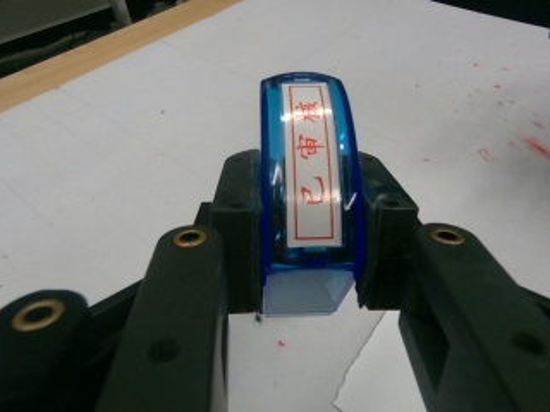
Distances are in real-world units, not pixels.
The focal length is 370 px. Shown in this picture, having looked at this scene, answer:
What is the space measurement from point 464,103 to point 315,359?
258mm

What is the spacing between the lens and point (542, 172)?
0.863ft

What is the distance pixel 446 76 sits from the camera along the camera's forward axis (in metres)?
0.348

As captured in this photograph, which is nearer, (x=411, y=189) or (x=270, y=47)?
(x=411, y=189)

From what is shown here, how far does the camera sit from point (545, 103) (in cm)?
31.7

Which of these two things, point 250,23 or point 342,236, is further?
point 250,23

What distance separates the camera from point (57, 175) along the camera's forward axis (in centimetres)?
27.0

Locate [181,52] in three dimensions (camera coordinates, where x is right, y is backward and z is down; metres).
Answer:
(-0.097, -0.386, -0.159)

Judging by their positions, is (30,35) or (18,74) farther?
(30,35)

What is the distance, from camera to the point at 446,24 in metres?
0.418

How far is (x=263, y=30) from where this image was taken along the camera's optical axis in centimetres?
41.6

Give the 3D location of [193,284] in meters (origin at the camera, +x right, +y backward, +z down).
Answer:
(-0.014, -0.064, 0.013)

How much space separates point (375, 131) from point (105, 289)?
0.223m

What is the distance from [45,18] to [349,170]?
171.6 cm

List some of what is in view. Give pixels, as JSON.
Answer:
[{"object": "blue stamp", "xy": [310, 184]}]

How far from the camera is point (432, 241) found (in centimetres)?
7.5

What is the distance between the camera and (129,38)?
0.441m

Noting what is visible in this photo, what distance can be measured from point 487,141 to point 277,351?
22.8cm
